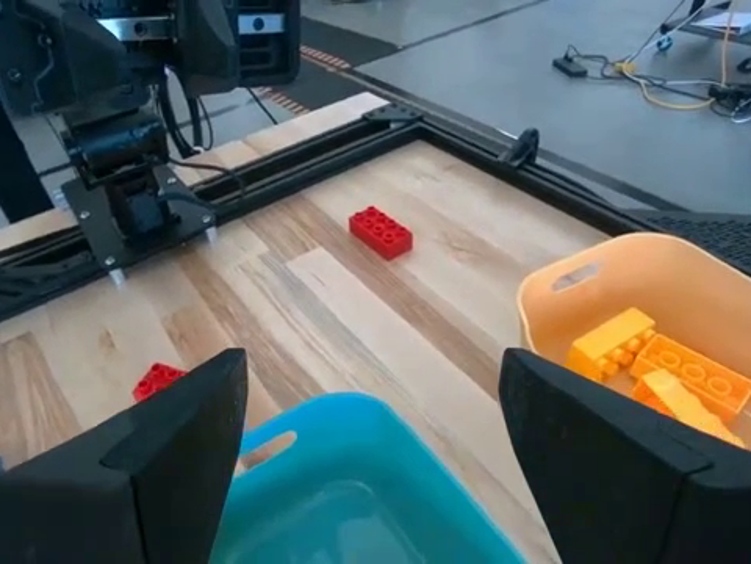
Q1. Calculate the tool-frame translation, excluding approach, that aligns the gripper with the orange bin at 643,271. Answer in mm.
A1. 224mm right / 68mm down.

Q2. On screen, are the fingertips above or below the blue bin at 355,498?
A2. Above.

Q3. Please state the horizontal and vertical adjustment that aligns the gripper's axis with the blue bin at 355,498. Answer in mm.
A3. 6mm right / 183mm down.

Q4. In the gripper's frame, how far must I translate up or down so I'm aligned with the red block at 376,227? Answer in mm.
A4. 69mm down.

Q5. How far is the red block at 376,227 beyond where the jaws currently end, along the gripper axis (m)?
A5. 0.395m.

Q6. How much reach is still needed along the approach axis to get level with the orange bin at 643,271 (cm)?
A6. 26.0cm.

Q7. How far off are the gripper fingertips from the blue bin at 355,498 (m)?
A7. 0.240m.

